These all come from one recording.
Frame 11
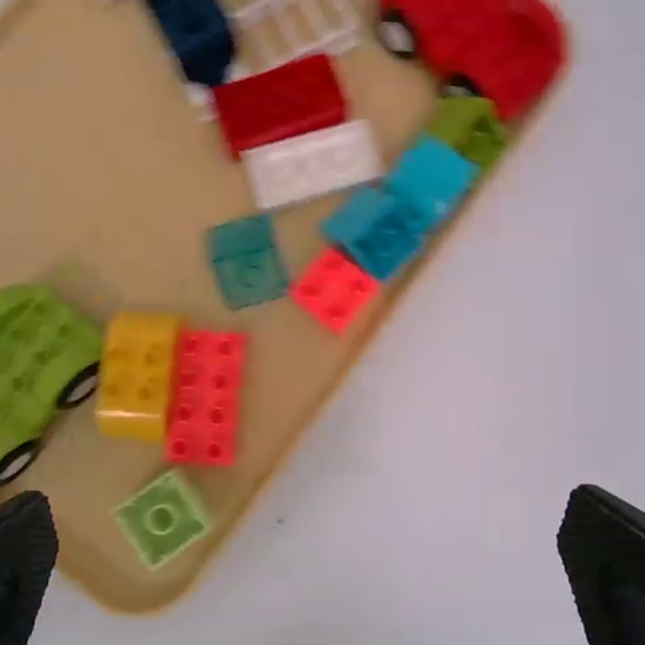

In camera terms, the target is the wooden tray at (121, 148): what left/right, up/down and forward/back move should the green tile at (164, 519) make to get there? Left: 3.6 centimeters, up: 18.4 centimeters, forward: 4.5 centimeters
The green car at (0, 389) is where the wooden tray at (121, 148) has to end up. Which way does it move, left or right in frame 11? Left
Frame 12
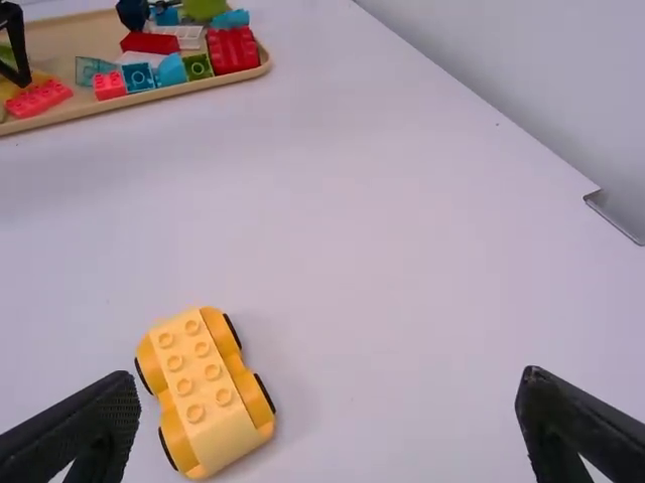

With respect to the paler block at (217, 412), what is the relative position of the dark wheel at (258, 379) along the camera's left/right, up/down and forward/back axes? Right: 1.7 centimeters, up: 0.9 centimeters, forward: 2.3 centimeters
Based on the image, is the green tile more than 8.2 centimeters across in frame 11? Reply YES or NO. NO
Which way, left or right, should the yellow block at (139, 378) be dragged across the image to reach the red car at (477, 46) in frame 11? Right
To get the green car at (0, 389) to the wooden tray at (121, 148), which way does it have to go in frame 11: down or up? Up
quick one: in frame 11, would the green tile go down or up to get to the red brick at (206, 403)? Up
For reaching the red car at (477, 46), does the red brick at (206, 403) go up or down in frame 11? Up
